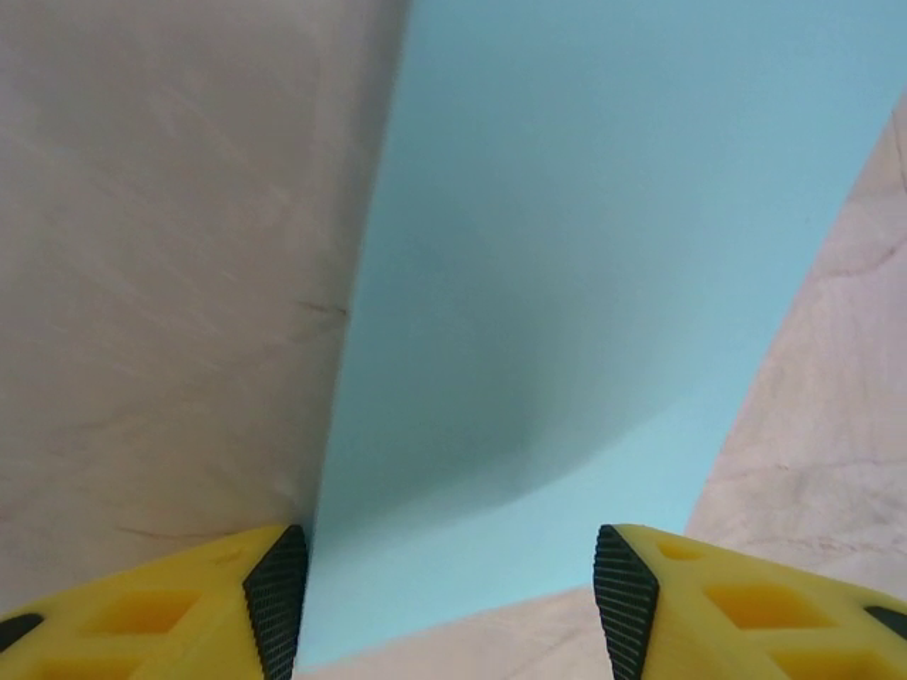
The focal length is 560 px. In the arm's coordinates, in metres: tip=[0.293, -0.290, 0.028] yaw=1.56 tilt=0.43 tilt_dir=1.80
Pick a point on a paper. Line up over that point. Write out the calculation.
Paper: at (567, 213)
Going straight down, the gripper lands at: (427, 517)
Gap right in the picture: about 0.024 m
Gap up in the picture: about 0.053 m
Picture right, in the arm's axes = (cos(yaw), sin(yaw)) = (cos(1.56), sin(1.56)) = (0.011, 1.000)
Picture up, in the arm's axes = (-sin(yaw), cos(yaw)) = (-1.000, 0.011)
Move = gap right * picture right + gap up * picture up = 0.024 * (0.011, 1.000) + 0.053 * (-1.000, 0.011) = (-0.053, 0.025) m
Target = tip + move = (0.293, -0.290) + (-0.053, 0.025) = (0.240, -0.265) m
Length of the move = sqrt((-0.053)^2 + 0.025^2) = 0.059 m
Already lined up (within 0.02 m)? 0.059 >= 0.02, so no
